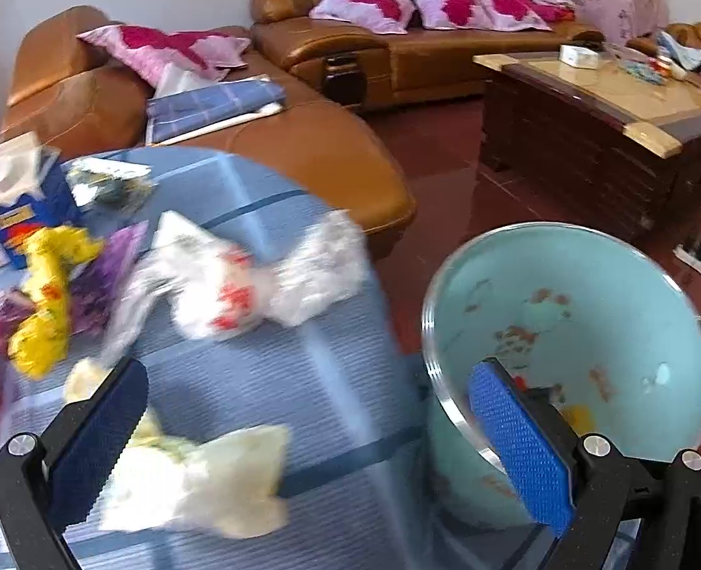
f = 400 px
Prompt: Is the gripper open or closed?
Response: It is open.

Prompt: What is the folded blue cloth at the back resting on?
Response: The folded blue cloth is resting on the brown sofa.

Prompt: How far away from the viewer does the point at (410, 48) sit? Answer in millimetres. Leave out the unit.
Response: 1634

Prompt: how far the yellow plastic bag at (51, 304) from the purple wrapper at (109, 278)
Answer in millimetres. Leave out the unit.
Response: 45

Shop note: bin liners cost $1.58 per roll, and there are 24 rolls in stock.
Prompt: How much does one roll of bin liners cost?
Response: One roll of bin liners costs $1.58.

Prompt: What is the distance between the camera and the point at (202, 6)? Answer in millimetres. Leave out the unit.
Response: 1866

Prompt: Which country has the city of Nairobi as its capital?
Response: Kenya

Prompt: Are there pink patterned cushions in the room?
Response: Yes, there are pink patterned cushions in the room.

